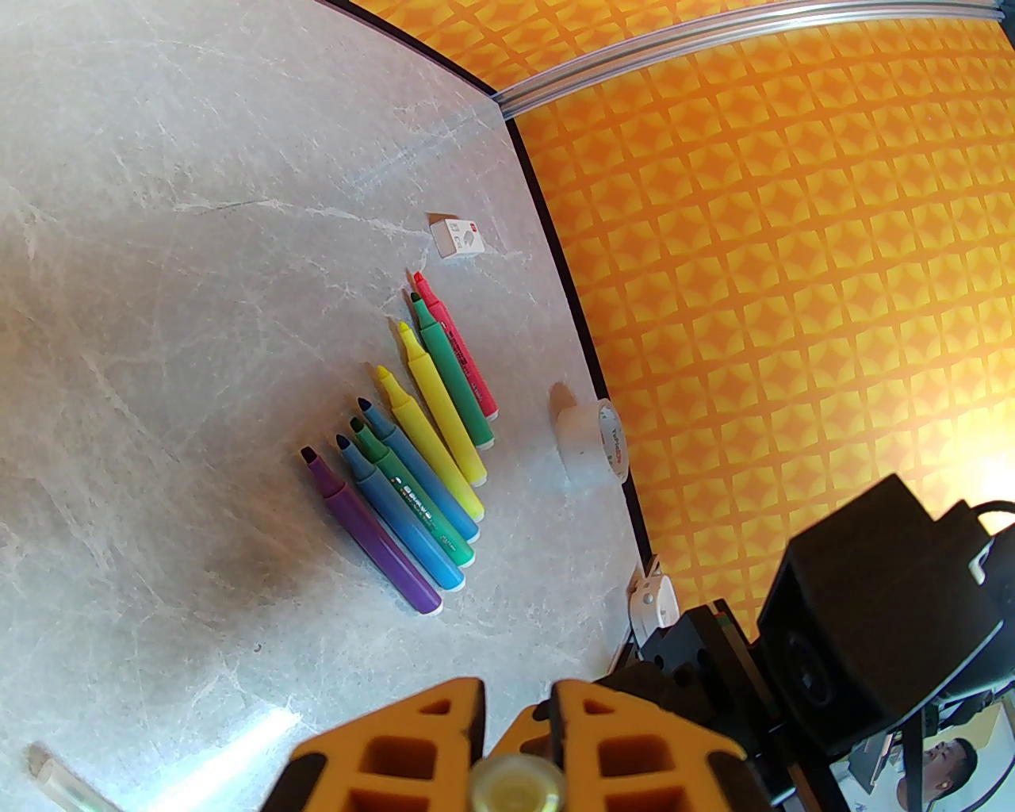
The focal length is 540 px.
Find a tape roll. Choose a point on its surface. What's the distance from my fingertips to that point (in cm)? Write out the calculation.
Where the fingertips would meet: pixel (476, 672), depth ≈ 9.2 cm
Tape roll: pixel (590, 430), depth ≈ 51.9 cm
Forward = object depth - fingertip depth = 51.9 - 9.2 = 42.7 cm
Right of the fingertips ≈ 8.9 cm
Down from the fingertips ≈ -4.3 cm
Distance = √(forward² + right² + down²) = √(42.7² + 8.9² + (-4.3)²) = 43.8 cm
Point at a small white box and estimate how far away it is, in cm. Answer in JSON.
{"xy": [456, 238], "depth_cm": 40.6}
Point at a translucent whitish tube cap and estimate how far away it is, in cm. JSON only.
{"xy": [519, 782], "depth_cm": 5.9}
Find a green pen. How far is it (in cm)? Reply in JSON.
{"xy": [449, 539], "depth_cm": 31.6}
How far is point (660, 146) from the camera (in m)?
0.642
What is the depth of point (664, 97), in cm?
61.8
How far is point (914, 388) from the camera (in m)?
0.572
